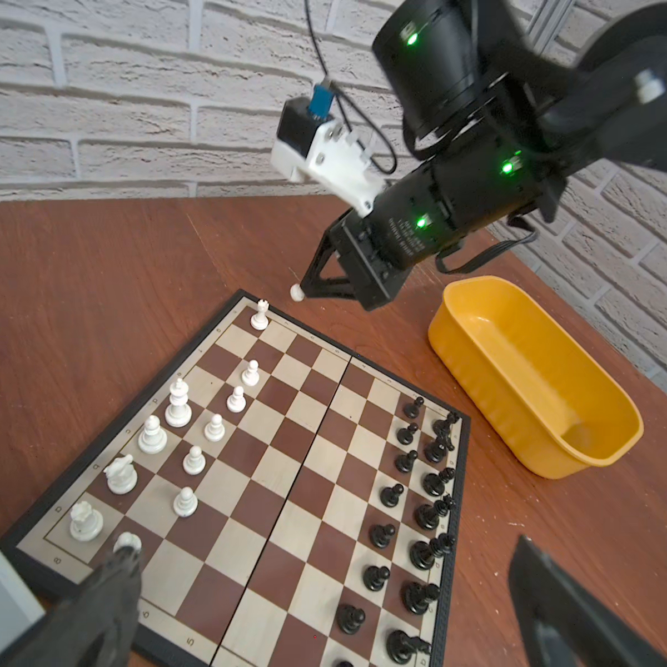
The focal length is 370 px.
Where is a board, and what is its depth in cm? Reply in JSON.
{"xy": [253, 571], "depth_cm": 26.1}
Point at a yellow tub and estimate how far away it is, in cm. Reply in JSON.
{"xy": [560, 411], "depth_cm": 49.4}
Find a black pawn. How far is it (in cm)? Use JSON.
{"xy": [389, 494], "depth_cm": 31.6}
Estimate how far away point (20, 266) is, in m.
0.373
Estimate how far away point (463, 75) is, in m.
0.205
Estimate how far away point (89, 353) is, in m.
0.339
